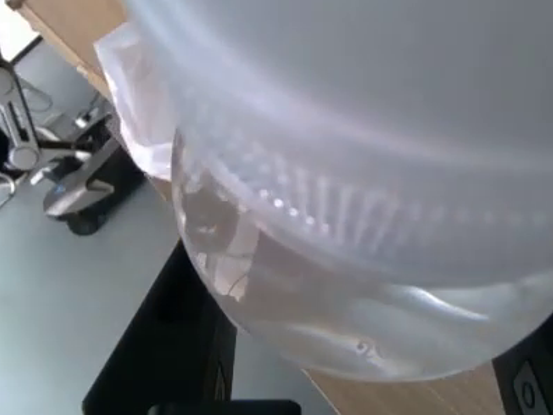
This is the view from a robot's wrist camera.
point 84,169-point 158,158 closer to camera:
Point 158,158.
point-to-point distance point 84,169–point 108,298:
66 cm.
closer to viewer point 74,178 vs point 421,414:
Point 421,414.
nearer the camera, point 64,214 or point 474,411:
Point 474,411.
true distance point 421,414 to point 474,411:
4 cm.
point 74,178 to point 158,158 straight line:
191 cm.
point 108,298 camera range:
204 cm.
